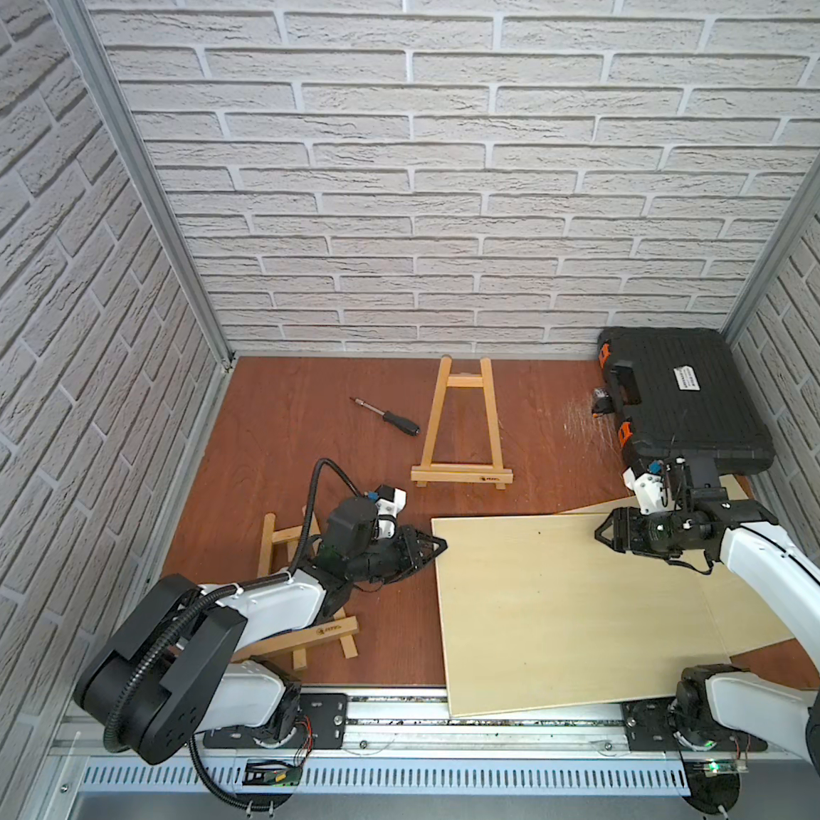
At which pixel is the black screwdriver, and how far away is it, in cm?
(406, 426), 109.0 cm
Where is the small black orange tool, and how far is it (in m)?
(602, 404), 1.131 m
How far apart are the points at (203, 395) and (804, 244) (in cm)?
128.7
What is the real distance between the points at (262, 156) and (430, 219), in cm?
31.9
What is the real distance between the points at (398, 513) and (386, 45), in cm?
71.6
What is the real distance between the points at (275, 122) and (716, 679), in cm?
105.1
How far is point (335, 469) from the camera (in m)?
0.818
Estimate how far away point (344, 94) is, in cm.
83.0
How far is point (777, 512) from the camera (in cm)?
103.9
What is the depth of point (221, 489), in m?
1.007
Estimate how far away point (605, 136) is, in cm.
88.5
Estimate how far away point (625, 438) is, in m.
1.026
